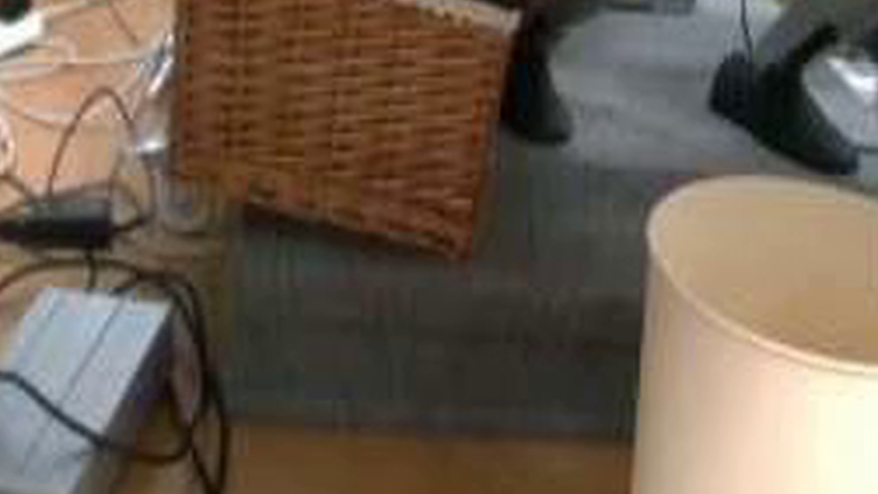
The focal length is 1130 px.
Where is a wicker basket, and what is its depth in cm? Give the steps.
Position in the image: (334, 89)
Edge pixels: (179, 55), (492, 133)
Span in the image = √((492 − 179)² + (133 − 55)²) = 323 px
Real span ≈ 28.6 cm
Depth = focal length × real span / span in the image = 1130 × 28.6 / 323 = 100.1 cm
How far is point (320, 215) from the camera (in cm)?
105.8
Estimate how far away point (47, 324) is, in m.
1.064
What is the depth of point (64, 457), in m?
0.908
